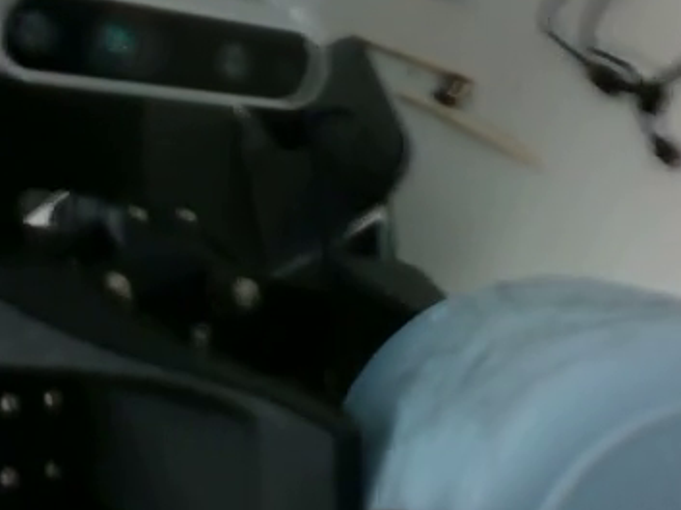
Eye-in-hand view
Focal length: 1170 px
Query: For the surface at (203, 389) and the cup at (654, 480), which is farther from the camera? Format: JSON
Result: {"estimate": "surface at (203, 389)"}
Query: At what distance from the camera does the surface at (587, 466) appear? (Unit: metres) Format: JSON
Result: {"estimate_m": 0.114}
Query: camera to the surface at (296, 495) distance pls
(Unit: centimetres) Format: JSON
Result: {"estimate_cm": 16.4}
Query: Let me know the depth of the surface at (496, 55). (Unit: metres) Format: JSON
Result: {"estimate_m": 0.835}
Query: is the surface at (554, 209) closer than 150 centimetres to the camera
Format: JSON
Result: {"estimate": true}
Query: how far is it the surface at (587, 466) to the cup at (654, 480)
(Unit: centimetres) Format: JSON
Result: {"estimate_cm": 0.7}
